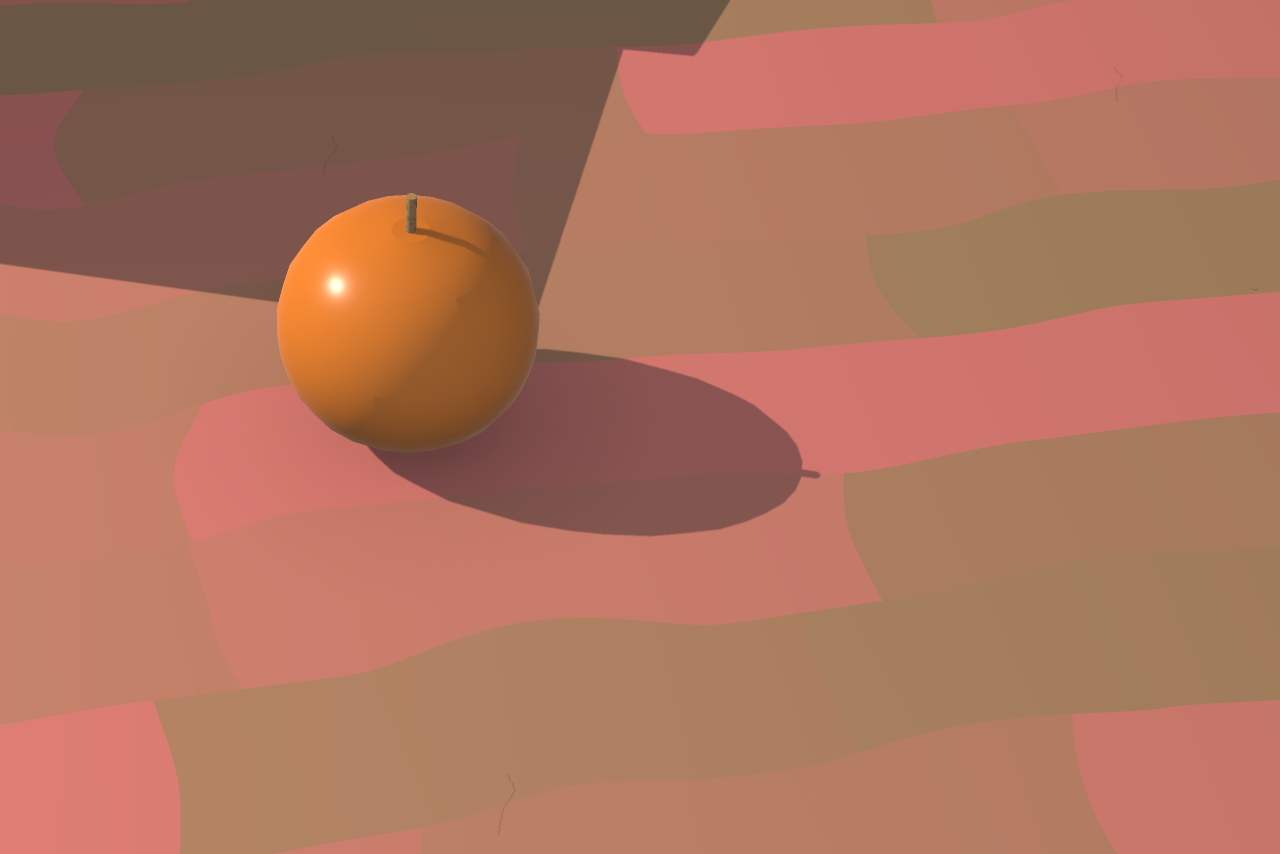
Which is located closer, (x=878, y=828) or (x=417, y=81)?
(x=878, y=828)

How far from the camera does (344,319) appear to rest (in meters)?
0.667

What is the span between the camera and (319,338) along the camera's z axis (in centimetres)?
67.1

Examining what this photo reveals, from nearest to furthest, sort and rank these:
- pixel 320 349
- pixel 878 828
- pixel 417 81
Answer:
pixel 878 828, pixel 320 349, pixel 417 81

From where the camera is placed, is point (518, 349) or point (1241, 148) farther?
point (1241, 148)

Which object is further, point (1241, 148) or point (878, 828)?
point (1241, 148)

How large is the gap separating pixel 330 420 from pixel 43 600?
80 millimetres

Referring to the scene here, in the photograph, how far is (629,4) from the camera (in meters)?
0.855

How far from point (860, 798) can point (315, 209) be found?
24.1 cm

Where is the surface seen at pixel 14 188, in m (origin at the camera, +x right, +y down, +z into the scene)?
(-0.169, -0.064, 0.770)

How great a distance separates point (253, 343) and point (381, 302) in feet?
0.252

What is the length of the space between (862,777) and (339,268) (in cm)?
17.0

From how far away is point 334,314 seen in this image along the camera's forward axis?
0.668 m

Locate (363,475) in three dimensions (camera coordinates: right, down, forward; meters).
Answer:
(-0.068, 0.012, 0.698)

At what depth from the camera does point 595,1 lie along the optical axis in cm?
85.5

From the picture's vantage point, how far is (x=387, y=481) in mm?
697

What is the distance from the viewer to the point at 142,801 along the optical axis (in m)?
0.619

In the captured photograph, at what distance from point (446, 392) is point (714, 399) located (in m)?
0.086

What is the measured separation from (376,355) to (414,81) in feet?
0.570

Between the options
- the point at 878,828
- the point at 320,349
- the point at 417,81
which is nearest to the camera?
the point at 878,828

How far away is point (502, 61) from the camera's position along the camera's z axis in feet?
2.720

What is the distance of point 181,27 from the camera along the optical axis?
0.830 m

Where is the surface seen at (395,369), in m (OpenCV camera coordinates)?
(-0.057, -0.013, 0.666)
